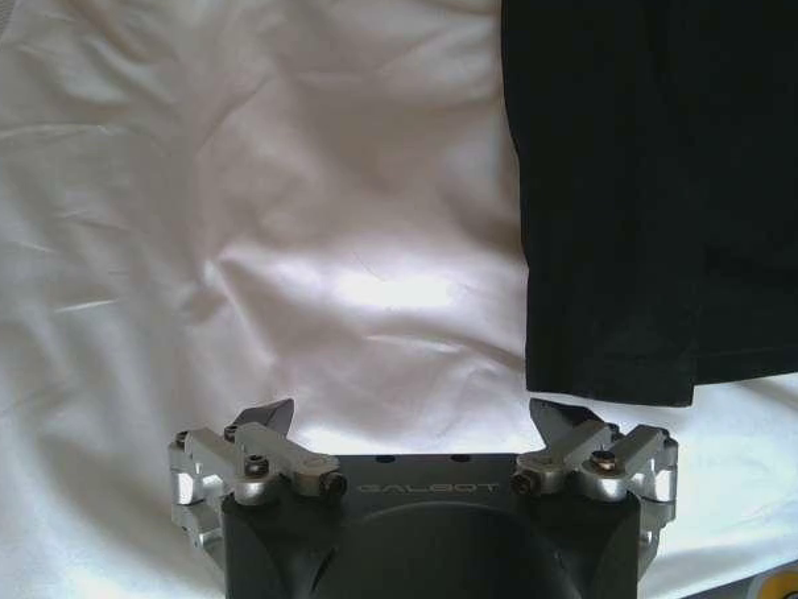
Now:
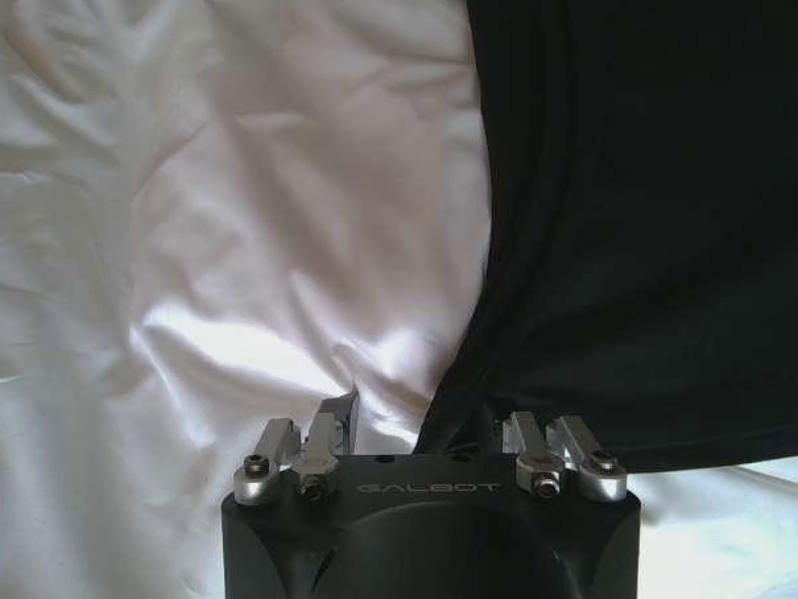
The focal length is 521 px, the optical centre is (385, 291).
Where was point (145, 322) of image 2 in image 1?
[220, 256]
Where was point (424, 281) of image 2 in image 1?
[473, 217]
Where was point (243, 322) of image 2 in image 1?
[310, 255]
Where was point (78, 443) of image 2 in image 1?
[168, 359]
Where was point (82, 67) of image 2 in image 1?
[144, 30]
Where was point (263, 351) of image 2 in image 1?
[328, 280]
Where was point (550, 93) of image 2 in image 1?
[590, 46]
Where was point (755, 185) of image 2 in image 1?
[781, 129]
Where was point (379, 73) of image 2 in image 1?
[427, 30]
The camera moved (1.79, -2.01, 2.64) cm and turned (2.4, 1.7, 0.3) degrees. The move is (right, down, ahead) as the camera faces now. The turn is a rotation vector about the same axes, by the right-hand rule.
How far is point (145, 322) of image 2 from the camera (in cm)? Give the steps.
Match in image 1: (220, 256)
Lens distortion: small
With the camera's turn undone = (220, 256) rotated by (-2.4, -1.7, -0.3) degrees = (203, 279)
Parallax in x = 203 - 145 = 58 px
Pixels from centre = 203 - 385 = -182 px
Depth = (focal length * move right - pixels from centre * move ahead) / parallax = (521 * 1.79 - (-182) * 2.64) / 58 = (932.59 - (-480.48)) / 58 = 1413.07 / 58 = 24.4 cm
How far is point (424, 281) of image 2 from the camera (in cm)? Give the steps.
Match in image 1: (473, 217)
Lens distortion: small
With the camera's turn undone = (473, 217) rotated by (-2.4, -1.7, -0.3) degrees = (456, 239)
Parallax in y = 239 - 281 = -42 px
Pixels from centre = 239 - 291 = -52 px
Depth = (focal length * move down - pixels from centre * move ahead) / parallax = (521 * (-2.01) - (-52) * 2.64) / (-42) = (-1047.21 - (-137.28)) / (-42) = -909.93 / (-42) = 21.7 cm
